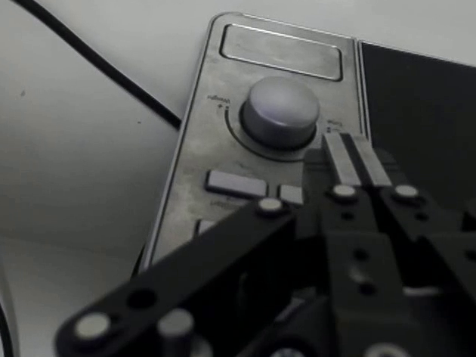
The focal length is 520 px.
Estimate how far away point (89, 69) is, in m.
0.331
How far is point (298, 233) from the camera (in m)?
0.119
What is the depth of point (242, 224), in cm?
11.3
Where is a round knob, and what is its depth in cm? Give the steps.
Pixel: (282, 112)
Edge pixels: (243, 103), (317, 123)
Apparent span = sqrt((317 - 243)**2 + (123 - 103)**2) = 77 px
Real span ~ 3.1 cm
Distance from the camera = focal length * real span / apparent span = 520 * 3.1 / 77 = 20.9 cm
